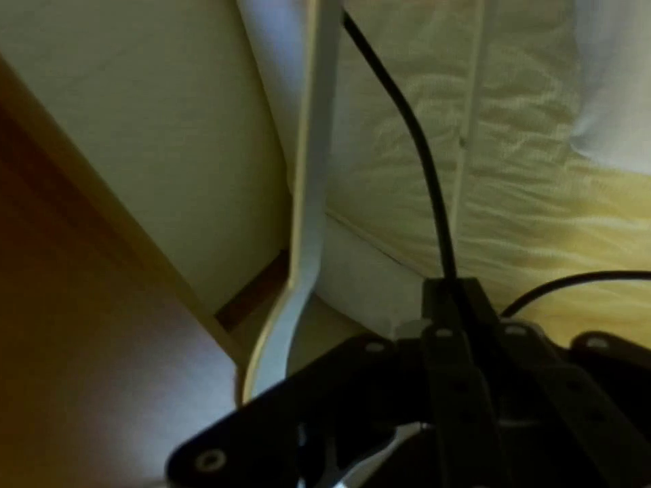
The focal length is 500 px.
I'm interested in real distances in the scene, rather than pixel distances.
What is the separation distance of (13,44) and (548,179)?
3.298ft

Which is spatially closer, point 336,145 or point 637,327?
point 637,327

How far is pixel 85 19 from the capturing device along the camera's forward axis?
102.3cm

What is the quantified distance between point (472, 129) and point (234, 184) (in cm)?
84.2

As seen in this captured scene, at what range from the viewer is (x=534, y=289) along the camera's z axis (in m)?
1.106

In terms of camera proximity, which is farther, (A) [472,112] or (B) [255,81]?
(B) [255,81]

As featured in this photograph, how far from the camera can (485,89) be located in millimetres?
806

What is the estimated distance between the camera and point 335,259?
5.262 ft

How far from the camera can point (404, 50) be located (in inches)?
34.67

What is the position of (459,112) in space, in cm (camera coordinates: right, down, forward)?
(24.4, -23.9, 89.1)

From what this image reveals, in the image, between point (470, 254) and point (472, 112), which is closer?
point (472, 112)

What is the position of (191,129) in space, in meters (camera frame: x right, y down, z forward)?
(-0.344, -0.298, 1.323)

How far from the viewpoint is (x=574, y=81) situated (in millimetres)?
675

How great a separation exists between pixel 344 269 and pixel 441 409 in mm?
1509

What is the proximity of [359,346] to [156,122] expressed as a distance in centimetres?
124.4

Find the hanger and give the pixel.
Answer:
[311,190]

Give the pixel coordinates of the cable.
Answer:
(426, 149)

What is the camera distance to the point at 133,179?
129.6cm

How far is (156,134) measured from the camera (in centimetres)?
126.9
